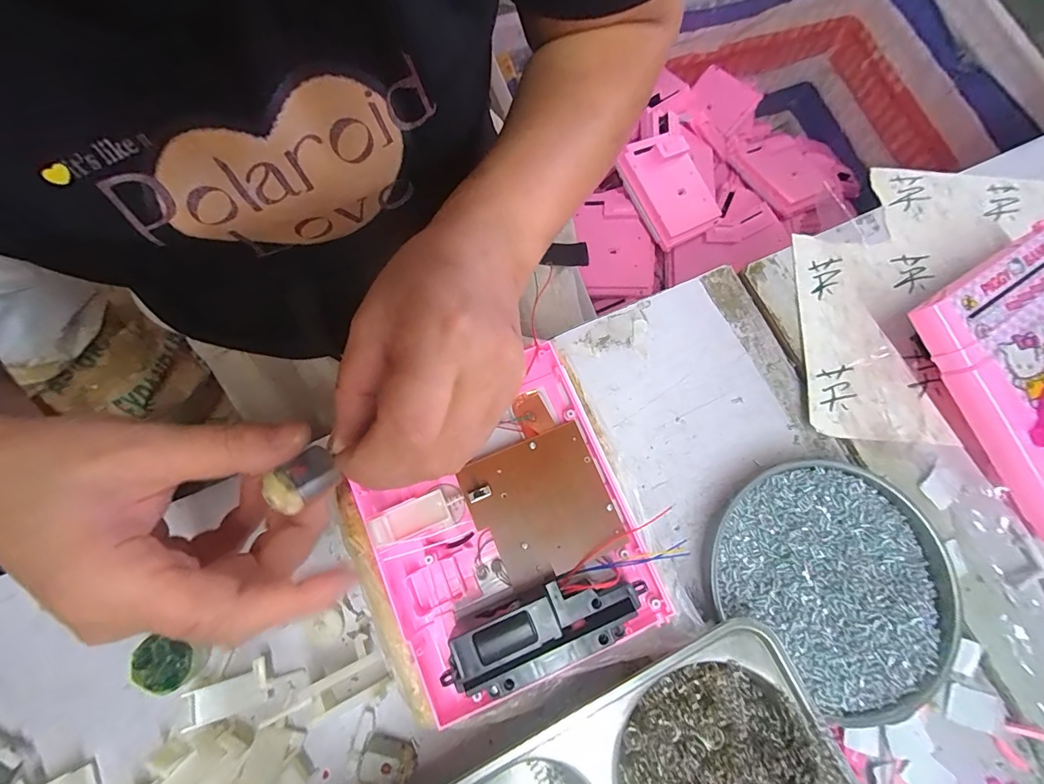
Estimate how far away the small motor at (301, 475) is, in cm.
18.3
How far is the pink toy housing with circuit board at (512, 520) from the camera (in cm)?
24.0
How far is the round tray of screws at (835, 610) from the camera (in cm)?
26.9
